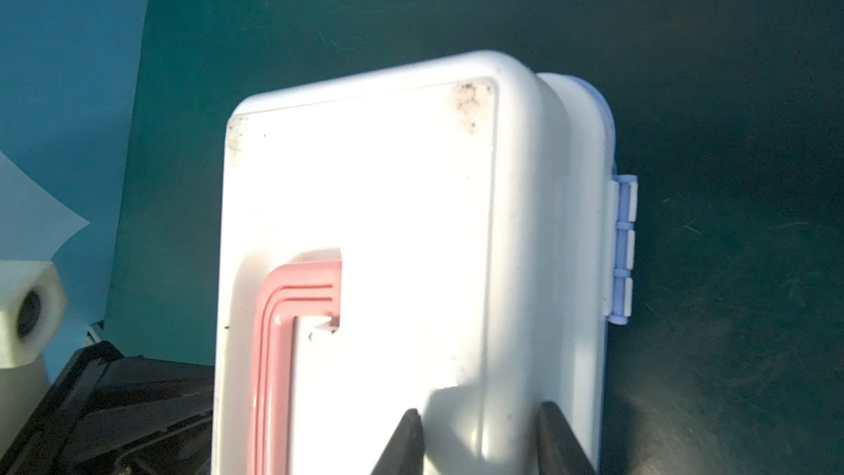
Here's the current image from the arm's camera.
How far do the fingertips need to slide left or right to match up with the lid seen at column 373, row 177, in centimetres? Centering the tool tip on the lid seen at column 373, row 177 calls for a sideways translation of 2.7 centimetres left.
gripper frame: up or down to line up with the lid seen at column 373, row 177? In the gripper frame, the vertical direction toward the lid seen at column 373, row 177 is up.
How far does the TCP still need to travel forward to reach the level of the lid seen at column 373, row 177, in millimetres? To be level with the lid seen at column 373, row 177, the gripper must still advance 38 millimetres.
